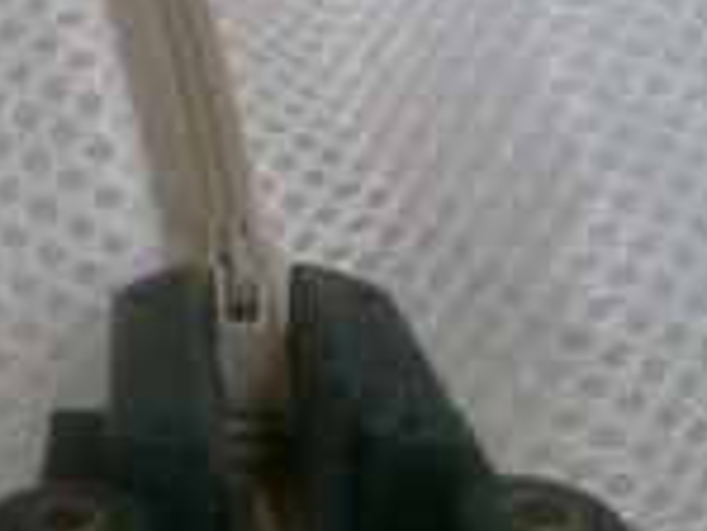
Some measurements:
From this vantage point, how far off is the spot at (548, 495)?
7.3 centimetres.
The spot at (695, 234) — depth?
12.1 centimetres.
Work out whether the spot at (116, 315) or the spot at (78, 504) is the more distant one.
The spot at (116, 315).
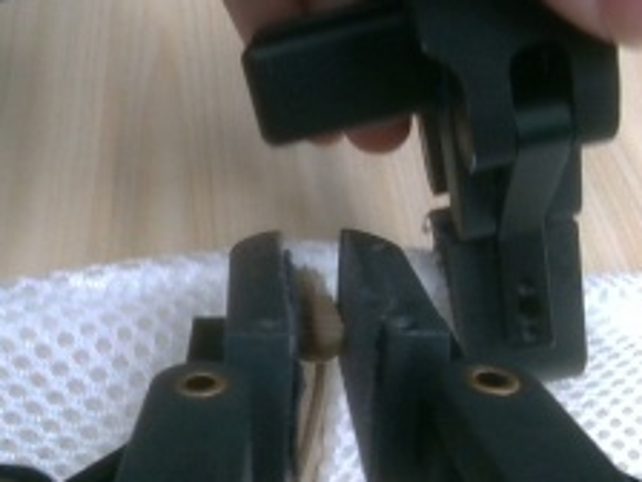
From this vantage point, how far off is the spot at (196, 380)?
6.9 centimetres.
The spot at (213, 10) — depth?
20.3 centimetres.
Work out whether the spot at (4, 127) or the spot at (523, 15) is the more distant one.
The spot at (4, 127).
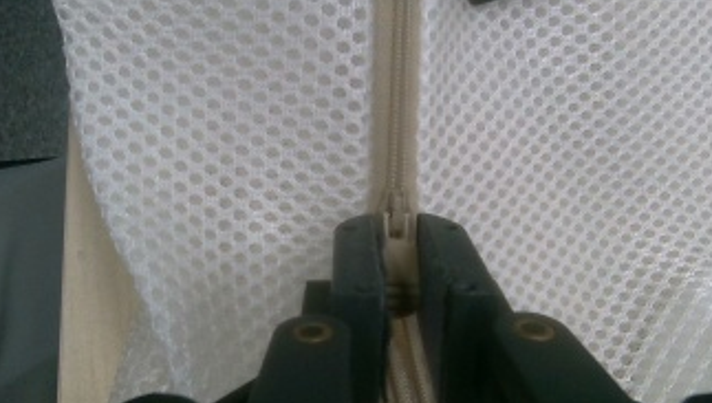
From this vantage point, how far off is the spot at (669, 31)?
14.2 centimetres.
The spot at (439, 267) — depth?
7.9 centimetres.
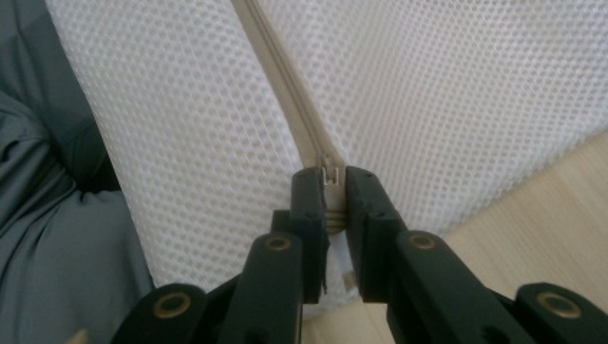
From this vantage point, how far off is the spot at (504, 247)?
14.1 centimetres.
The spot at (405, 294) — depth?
6.5 centimetres.
